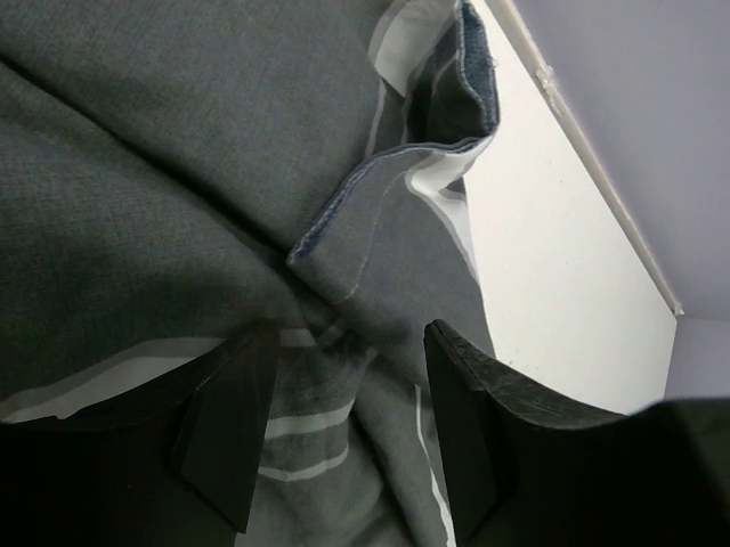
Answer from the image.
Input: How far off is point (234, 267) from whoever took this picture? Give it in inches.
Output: 5.4 inches.
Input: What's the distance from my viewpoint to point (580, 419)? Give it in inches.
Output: 2.5 inches.
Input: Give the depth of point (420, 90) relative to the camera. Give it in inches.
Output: 8.7 inches.
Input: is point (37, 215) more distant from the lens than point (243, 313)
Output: No.
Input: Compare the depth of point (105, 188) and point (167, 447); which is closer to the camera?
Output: Point (167, 447).
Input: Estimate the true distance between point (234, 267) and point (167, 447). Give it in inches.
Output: 2.9 inches.
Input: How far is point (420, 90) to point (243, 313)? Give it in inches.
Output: 5.8 inches.
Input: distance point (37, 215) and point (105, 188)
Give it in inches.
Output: 0.6 inches.
